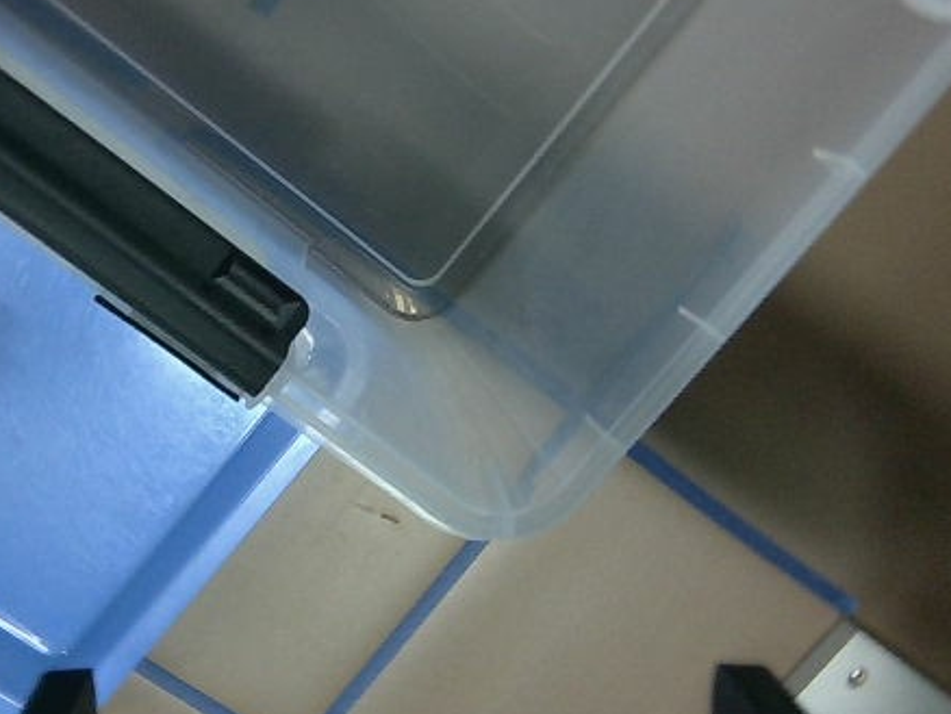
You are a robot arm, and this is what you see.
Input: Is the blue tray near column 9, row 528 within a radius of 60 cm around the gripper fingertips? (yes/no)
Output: yes
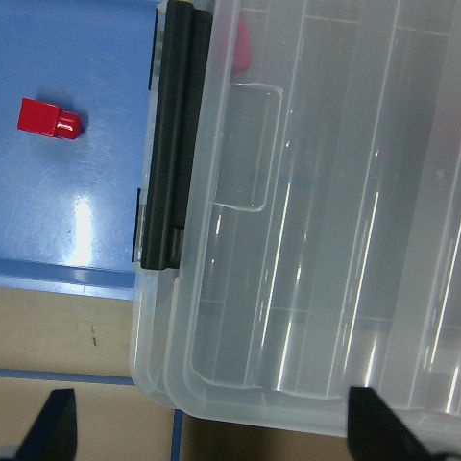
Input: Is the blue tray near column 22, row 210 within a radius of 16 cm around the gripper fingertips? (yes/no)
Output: no
